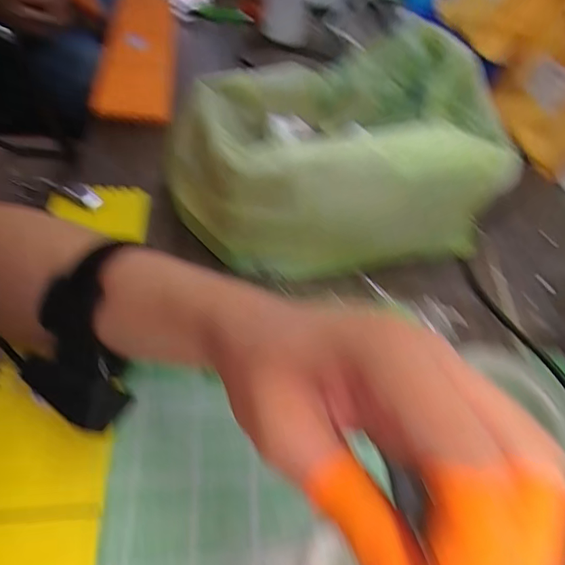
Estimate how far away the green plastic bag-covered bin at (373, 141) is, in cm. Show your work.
Edge pixels: (167, 159), (521, 159)
Actual size ~ 34.8 cm
Apparent size = 521 - 167 = 354 px
Focal length ~ 430 px
Distance from the camera = focal length * actual size / apparent size = 430 * 34.8 / 354 = 42.3 cm
